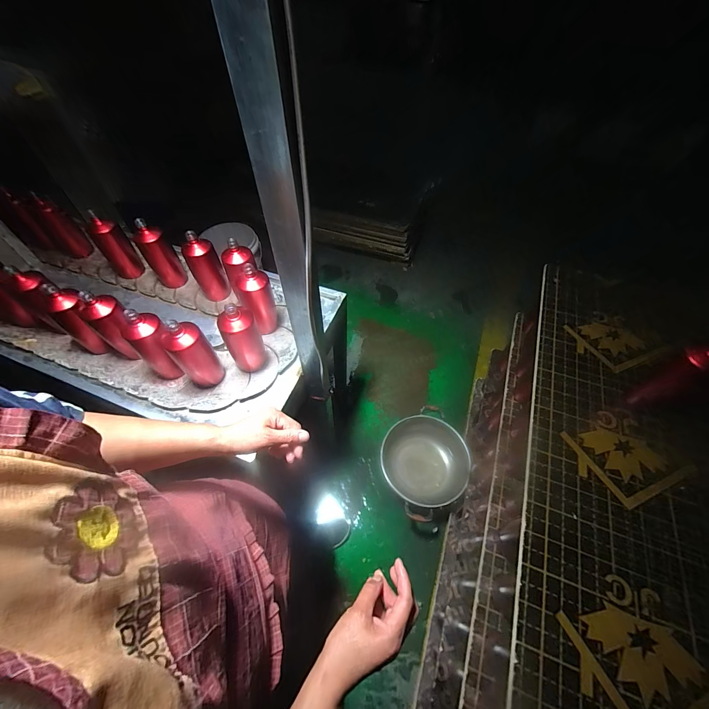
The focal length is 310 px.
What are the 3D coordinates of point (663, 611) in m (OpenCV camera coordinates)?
(0.473, 0.394, 0.482)

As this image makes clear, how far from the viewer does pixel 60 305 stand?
2.281ft

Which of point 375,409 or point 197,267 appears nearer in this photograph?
point 197,267

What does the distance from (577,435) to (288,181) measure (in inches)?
28.05

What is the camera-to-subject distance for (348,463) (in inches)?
53.65

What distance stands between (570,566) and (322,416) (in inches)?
26.14

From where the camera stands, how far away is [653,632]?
470 mm

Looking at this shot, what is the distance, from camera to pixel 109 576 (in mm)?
205

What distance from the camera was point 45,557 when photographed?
0.581 ft

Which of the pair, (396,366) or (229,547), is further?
(396,366)

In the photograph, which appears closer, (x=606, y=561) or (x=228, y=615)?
(x=228, y=615)

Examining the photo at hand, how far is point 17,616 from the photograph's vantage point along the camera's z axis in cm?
15.7

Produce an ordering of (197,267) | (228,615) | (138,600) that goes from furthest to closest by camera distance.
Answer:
(197,267)
(228,615)
(138,600)

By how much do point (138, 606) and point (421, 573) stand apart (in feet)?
4.029

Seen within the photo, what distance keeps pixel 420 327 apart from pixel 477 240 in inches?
28.19

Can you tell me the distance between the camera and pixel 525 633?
1.545 feet

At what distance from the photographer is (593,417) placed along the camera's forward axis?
0.671 meters

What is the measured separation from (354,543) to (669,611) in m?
0.897

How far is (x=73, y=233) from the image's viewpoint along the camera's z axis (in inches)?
38.61

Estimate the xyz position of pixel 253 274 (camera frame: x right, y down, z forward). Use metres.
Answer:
(-0.237, -0.188, 0.741)

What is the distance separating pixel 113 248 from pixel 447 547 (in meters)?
1.450

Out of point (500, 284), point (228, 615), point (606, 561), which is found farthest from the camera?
point (500, 284)

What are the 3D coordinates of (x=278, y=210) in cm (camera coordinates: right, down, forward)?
(-10.2, -19.1, 41.9)
